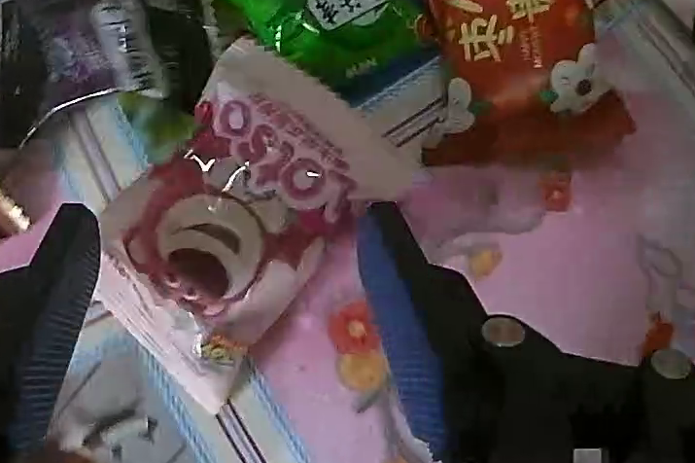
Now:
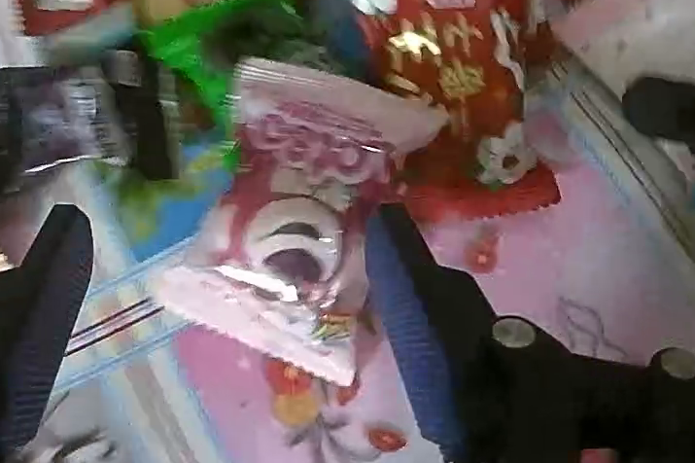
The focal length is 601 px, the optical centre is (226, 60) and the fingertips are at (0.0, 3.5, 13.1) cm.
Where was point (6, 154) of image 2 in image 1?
[22, 92]
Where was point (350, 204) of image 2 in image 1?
[416, 139]
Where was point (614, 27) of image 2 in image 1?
out of view
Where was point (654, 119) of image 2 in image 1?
out of view
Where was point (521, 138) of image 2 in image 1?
[595, 61]
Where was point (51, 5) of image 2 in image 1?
out of view
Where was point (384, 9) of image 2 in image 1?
out of view
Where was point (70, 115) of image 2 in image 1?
[98, 43]
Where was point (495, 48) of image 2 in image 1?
out of view
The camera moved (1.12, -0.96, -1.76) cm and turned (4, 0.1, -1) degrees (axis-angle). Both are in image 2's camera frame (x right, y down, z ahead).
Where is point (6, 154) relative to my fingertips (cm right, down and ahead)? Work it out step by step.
Match in image 1: (22, 92)
Lens distortion: too large to triangulate
Depth ≈ 16.3 cm
Right of the camera ≈ -6.3 cm
Down from the camera ≈ 2.7 cm
From the fingertips = (right, down, depth) − fingertips = (-6.3, 2.7, 16.3) − (0.0, 3.5, 13.1) = (-6.3, -0.8, 3.2) cm
Would the fingertips close on that exact spot? no
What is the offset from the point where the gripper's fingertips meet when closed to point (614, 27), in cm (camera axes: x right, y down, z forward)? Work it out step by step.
Match in image 1: out of view, so can't triangulate
Depth ≈ 15.1 cm
Right of the camera ≈ 11.5 cm
Down from the camera ≈ -1.0 cm
From the fingertips = (right, down, depth) − fingertips = (11.5, -1.0, 15.1) − (0.0, 3.5, 13.1) = (11.5, -4.5, 2.0) cm
Would the fingertips close on that exact spot? no
